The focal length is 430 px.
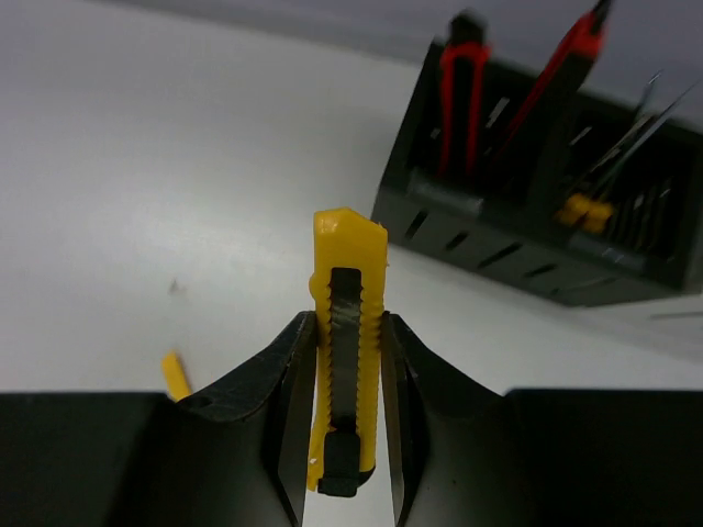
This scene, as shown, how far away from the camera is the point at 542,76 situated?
9.09 inches

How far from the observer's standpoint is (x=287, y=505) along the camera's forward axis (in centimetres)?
8.3

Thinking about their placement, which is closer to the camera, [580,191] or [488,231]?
[488,231]

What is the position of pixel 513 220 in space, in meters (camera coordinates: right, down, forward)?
(0.097, -0.024, 0.252)

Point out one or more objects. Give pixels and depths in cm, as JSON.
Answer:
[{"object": "black box", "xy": [527, 248], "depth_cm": 25.9}, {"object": "yellow utility knife", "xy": [350, 329], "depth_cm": 14.2}]

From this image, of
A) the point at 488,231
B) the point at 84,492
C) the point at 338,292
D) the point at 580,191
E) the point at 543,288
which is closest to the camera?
the point at 84,492

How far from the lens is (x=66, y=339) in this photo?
1.171ft

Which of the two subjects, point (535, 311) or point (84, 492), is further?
point (535, 311)

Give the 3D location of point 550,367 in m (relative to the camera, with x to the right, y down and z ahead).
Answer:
(0.172, 0.089, 0.363)

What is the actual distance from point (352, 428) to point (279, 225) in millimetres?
247

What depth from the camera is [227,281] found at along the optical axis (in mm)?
370

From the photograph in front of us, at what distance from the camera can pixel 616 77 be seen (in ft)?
1.362

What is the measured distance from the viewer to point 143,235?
0.376 metres

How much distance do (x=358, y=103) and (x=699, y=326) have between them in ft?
1.176

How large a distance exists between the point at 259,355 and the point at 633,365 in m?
0.379

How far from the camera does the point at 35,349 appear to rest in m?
0.355

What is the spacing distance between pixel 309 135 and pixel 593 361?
319 millimetres

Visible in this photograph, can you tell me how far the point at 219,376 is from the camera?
0.354 metres
